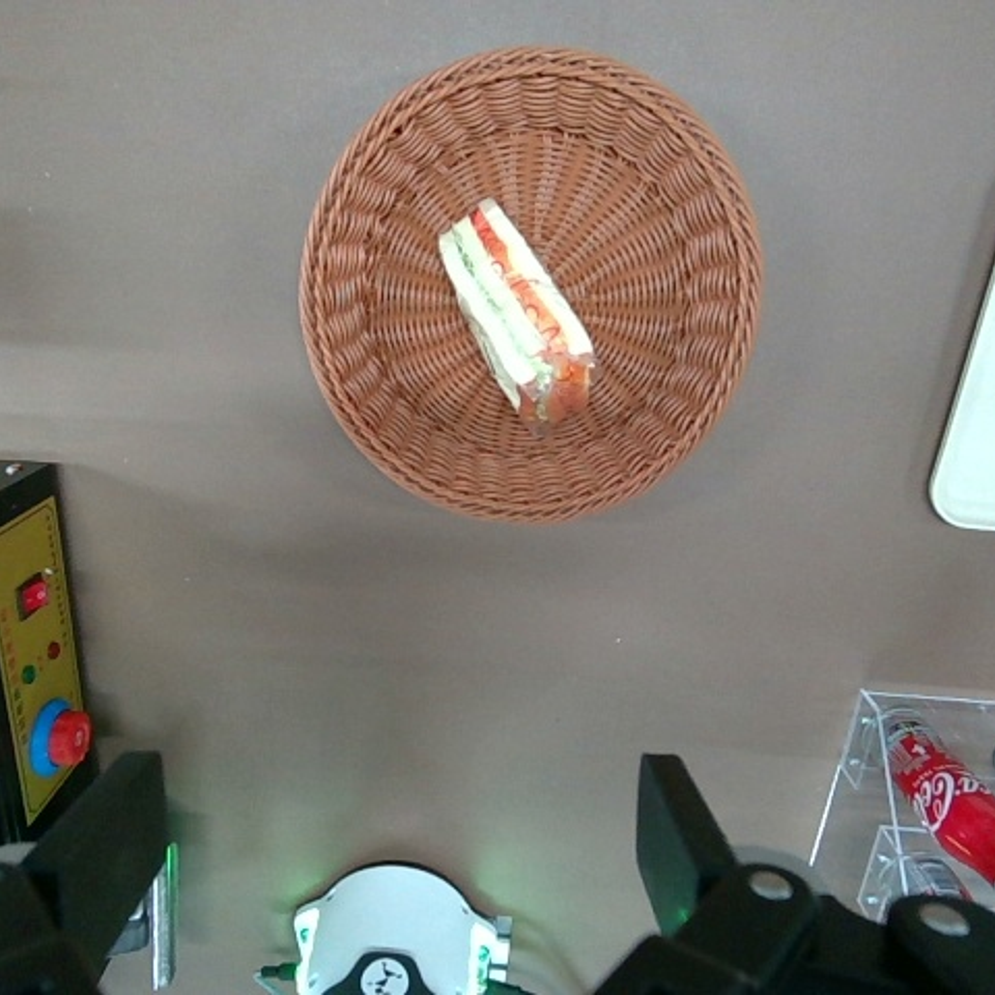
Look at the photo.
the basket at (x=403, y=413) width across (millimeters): 290
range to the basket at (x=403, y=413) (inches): 22.5
